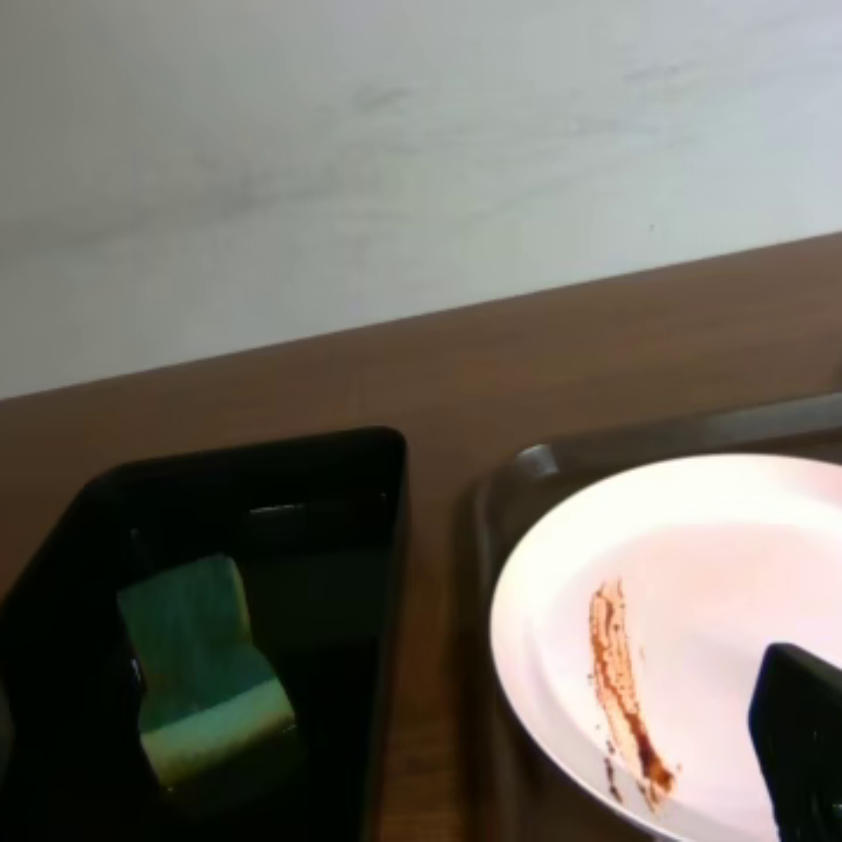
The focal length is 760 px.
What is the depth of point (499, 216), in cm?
58.7
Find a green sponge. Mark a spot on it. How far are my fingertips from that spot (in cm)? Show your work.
Where the fingertips would meet: at (379, 691), depth ≈ 9.5 cm
Green sponge: at (221, 740), depth ≈ 28.7 cm
Ahead = object depth − fingertip depth = 28.7 − 9.5 = 19.2 cm
Right of the fingertips ≈ -6.2 cm
Down from the fingertips ≈ 8.7 cm
Distance = √(ahead² + right² + down²) = √(19.2² + (-6.2)² + 8.7²) = 22.0 cm
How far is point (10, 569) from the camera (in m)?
0.449
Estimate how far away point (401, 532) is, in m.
0.343
